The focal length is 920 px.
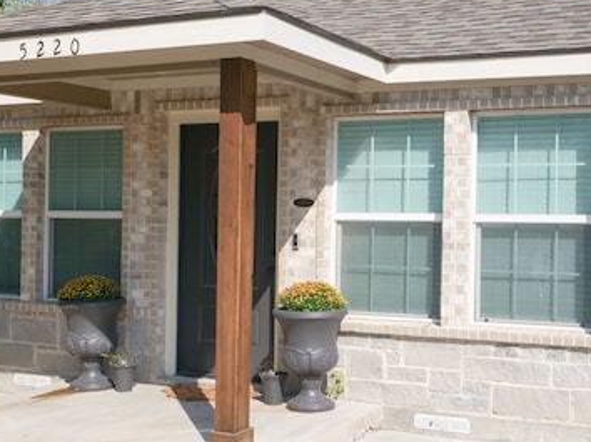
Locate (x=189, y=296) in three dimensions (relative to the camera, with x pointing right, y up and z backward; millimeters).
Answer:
(-967, -685, -8357)

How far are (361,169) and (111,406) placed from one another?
2.80m

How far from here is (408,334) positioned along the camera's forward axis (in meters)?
7.29

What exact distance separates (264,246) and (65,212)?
213cm

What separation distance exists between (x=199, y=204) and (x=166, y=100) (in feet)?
3.22

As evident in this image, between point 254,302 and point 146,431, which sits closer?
point 146,431

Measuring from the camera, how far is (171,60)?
20.1ft

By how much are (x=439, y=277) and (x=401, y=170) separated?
3.06ft

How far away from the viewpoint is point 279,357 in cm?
764

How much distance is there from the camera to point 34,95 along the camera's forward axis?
7.81 meters

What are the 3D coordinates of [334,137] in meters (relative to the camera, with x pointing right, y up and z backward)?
(0.33, 0.70, -7.70)

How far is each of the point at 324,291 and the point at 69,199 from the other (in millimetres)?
3121

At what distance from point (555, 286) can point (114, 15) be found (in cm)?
384

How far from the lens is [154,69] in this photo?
655 cm

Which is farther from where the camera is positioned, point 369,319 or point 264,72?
point 369,319

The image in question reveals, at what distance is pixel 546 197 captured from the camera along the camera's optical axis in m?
7.09

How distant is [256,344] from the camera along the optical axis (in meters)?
8.04

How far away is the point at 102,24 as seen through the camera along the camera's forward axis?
5.83m

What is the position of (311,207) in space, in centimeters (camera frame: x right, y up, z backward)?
(13, 11, -770)

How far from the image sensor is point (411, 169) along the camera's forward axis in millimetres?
7523
